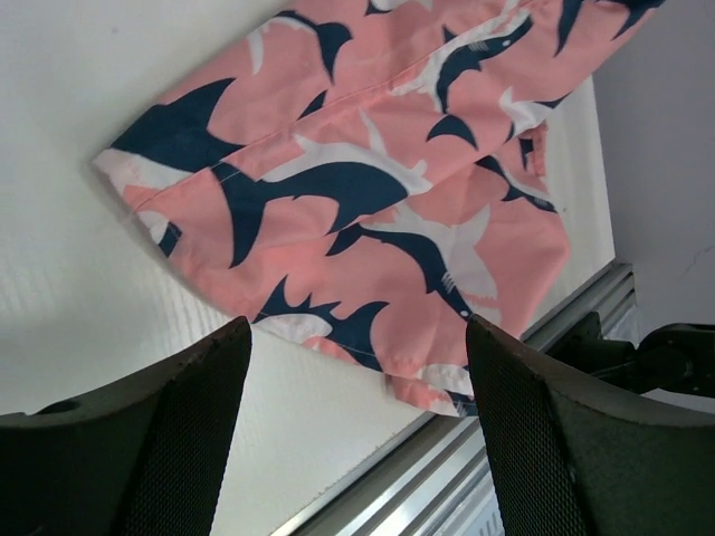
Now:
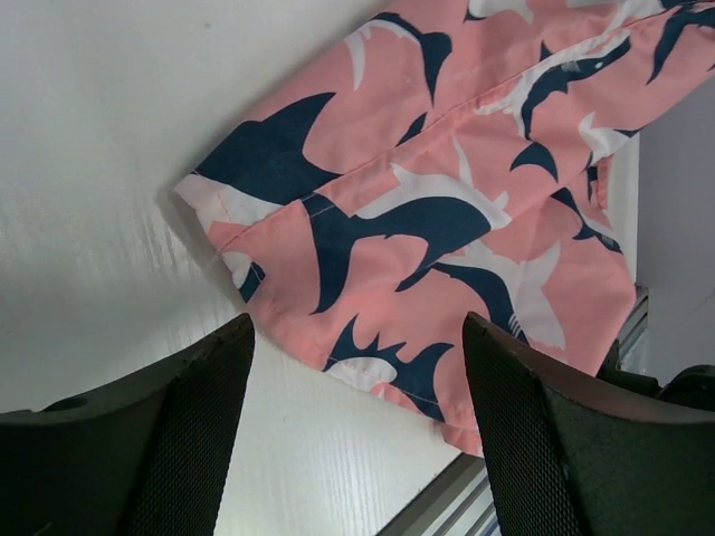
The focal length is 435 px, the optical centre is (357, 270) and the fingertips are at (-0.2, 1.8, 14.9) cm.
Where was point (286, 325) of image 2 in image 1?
[207, 278]
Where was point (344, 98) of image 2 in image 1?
[244, 82]
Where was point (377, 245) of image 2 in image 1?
[286, 205]
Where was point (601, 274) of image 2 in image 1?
[532, 231]
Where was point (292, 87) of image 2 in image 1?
[196, 76]
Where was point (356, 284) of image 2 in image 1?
[268, 239]
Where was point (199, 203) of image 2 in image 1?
[111, 170]
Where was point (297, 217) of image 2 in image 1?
[207, 182]
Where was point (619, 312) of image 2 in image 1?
[552, 264]
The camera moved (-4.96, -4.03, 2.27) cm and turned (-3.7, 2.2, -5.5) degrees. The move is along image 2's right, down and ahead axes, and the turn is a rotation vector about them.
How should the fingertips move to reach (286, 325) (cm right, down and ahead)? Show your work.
In image 1: (207, 278)
Lens distortion: small
Corrected for the turn = (207, 278) rotated by (3.7, -2.2, 5.5) degrees = (189, 234)
Disparity in x = 189 − 286 = -97 px
Pixels from centre = 189 − 357 = -168 px
Depth = (focal length × move right − pixels from centre × move ahead) / disparity = (435 × (-4.96) − (-168) × 2.27) / (-97) = (-2157.6 − (-381.36)) / (-97) = -1776.24 / (-97) = 18.3 cm
Right of the camera = (x − centre x) × depth / focal length = (286 − 357) × 18.3 / 435 = -3.0 cm
Down from the camera = (y − centre y) × depth / focal length = (325 − 270) × 18.3 / 435 = 2.3 cm
Offset = (right, down, depth) − fingertips = (-3.0, 2.3, 18.3) − (-0.2, 1.8, 14.9) = (-2.8, 0.5, 3.4) cm
Would the fingertips close on that exact spot? no
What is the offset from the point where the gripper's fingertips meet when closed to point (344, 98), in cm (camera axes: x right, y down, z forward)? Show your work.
In image 1: (244, 82)
Lens distortion: small
Corrected for the turn = (244, 82) rotated by (3.7, -2.2, 5.5) degrees = (243, 34)
Disparity in x = 243 − 344 = -101 px
Pixels from centre = 243 − 357 = -114 px
Depth = (focal length × move right − pixels from centre × move ahead) / disparity = (435 × (-4.96) − (-114) × 2.27) / (-101) = (-2157.6 − (-258.78)) / (-101) = -1898.82 / (-101) = 18.8 cm
Right of the camera = (x − centre x) × depth / focal length = (344 − 357) × 18.8 / 435 = -0.6 cm
Down from the camera = (y − centre y) × depth / focal length = (98 − 270) × 18.8 / 435 = -7.4 cm
Offset = (right, down, depth) − fingertips = (-0.6, -7.4, 18.8) − (-0.2, 1.8, 14.9) = (-0.4, -9.2, 3.9) cm
Would the fingertips close on that exact spot? no
